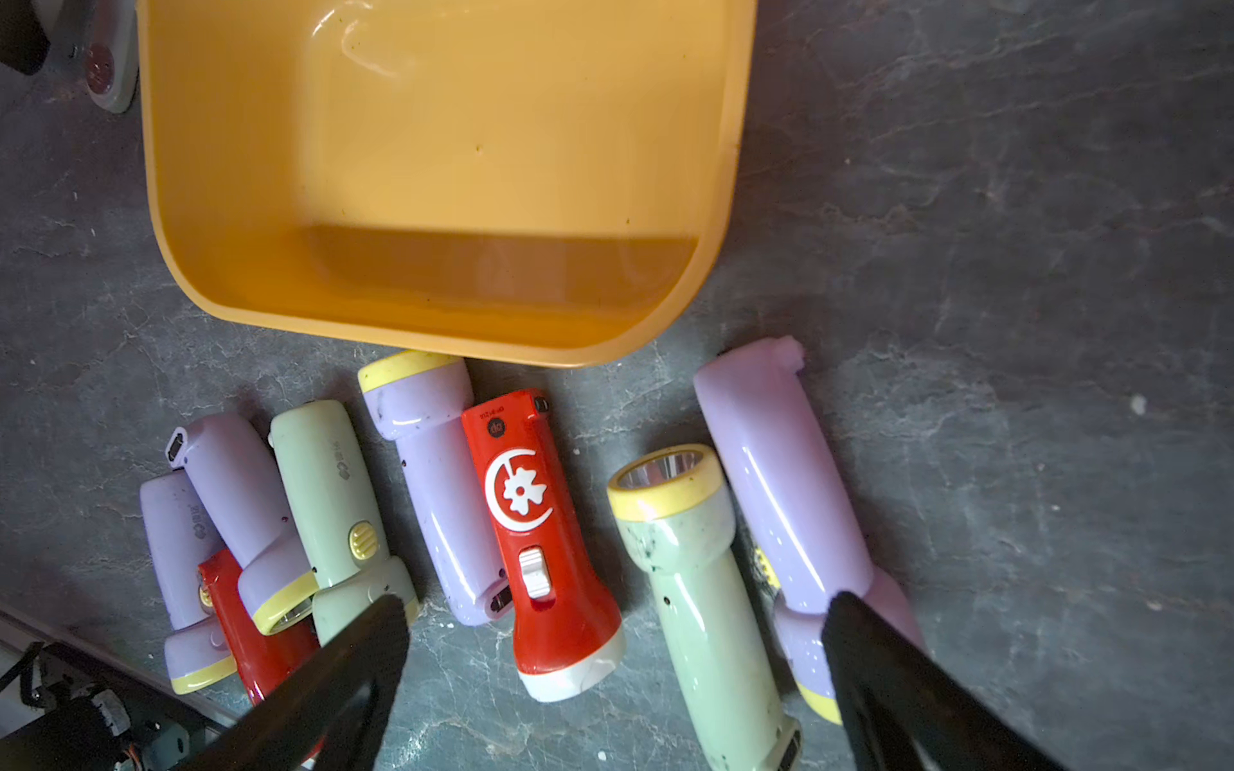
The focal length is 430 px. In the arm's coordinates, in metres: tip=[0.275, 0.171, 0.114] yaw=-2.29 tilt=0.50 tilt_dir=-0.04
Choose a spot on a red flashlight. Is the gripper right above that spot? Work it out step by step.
Red flashlight: at (533, 507)
Spot straight below the gripper: (668, 519)
Gap right in the image ≈ -0.059 m
Gap up in the image ≈ -0.008 m, ignoring height (the point only appears above the landing spot because of the viewpoint)
Image right, in the arm's axes = (cos(yaw), sin(yaw)) = (cos(-2.29), sin(-2.29)) = (-0.659, -0.752)
Image up, in the arm's axes = (-sin(yaw), cos(yaw)) = (0.752, -0.659)
Move = gap right × image right + gap up × image up = -0.059 × (-0.659, -0.752) + (-0.008) × (0.752, -0.659) = (0.033, 0.050) m
Target = tip + move = (0.275, 0.171) + (0.033, 0.050) = (0.308, 0.221) m
Distance to move = √(0.033² + 0.050²) = 0.060 m
Lined up (within 0.02 m)? 0.060 ≥ 0.02, so no
